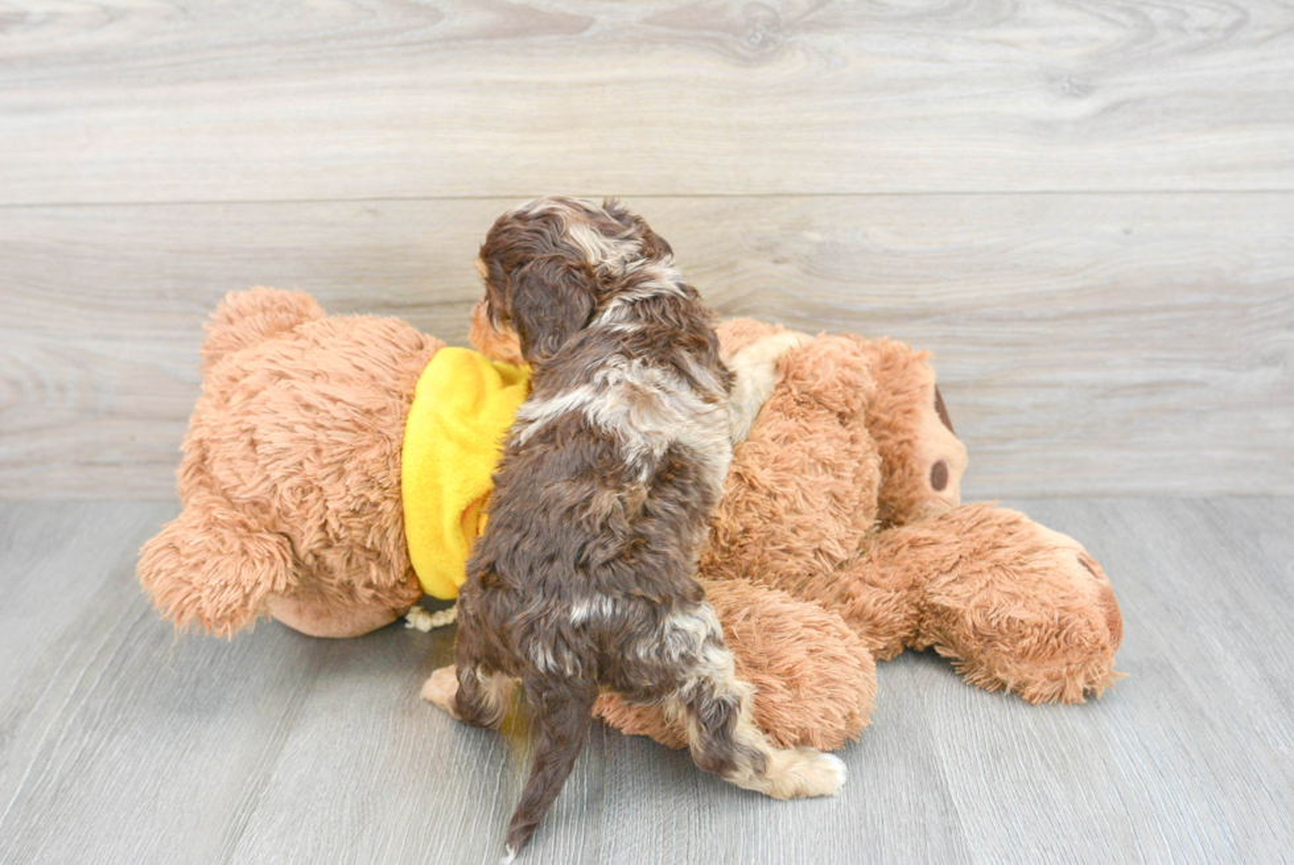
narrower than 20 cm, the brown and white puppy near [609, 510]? yes
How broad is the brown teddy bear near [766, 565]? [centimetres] It measures about 24 cm.
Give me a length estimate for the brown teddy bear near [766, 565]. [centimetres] 55 cm, roughly.
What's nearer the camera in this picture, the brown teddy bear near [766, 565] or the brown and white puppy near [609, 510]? The brown and white puppy.
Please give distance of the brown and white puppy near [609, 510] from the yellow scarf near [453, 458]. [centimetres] ~13 cm
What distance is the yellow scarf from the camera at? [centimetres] The camera is 74 cm from the yellow scarf.
